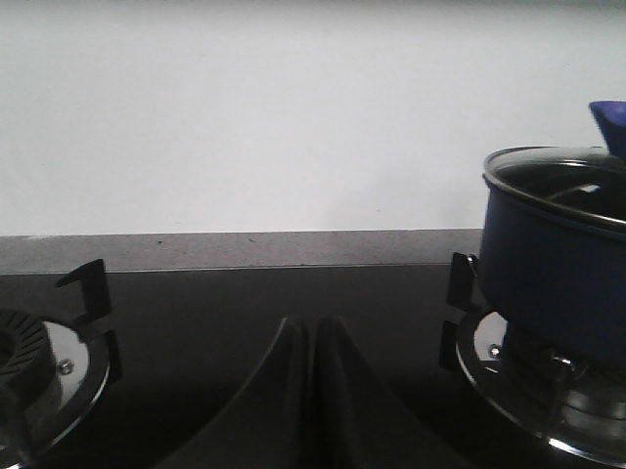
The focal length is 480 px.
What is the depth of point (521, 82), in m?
0.544
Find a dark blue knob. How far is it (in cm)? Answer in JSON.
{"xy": [609, 112], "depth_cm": 28.8}
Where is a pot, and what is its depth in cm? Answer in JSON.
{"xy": [553, 248], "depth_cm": 26.4}
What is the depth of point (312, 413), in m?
0.109
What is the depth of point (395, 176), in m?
0.572
